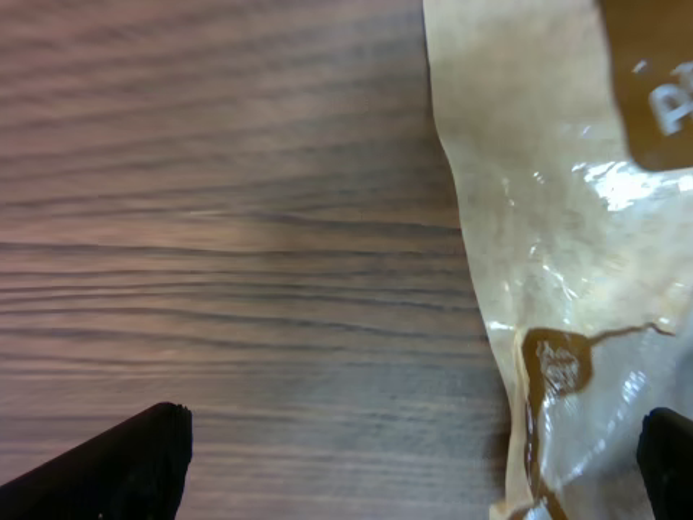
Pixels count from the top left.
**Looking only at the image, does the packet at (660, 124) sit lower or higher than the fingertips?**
In the image, the packet at (660, 124) appears higher than the fingertips.

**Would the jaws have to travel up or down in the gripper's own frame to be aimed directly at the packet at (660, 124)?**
Move up.

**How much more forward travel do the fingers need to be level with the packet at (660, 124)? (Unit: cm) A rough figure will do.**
Roughly 4 cm.

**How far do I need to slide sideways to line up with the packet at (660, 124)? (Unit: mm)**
Approximately 57 mm to the right.

